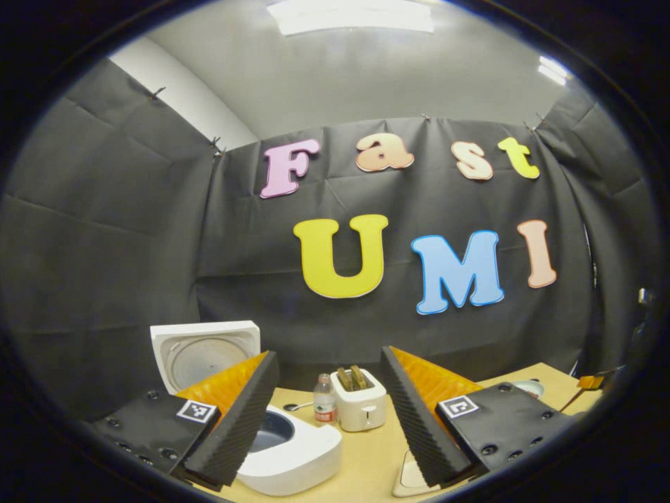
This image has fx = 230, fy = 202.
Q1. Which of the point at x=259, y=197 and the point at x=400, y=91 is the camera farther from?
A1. point at x=400, y=91

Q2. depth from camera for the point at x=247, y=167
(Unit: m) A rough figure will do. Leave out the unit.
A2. 1.07

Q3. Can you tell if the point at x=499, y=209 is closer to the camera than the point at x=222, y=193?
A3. Yes

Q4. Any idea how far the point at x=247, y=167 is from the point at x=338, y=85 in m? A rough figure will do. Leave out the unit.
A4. 1.97

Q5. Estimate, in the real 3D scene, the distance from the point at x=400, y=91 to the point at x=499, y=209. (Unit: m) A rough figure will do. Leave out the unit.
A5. 2.05

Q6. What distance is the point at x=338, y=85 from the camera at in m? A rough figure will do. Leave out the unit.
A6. 1.93

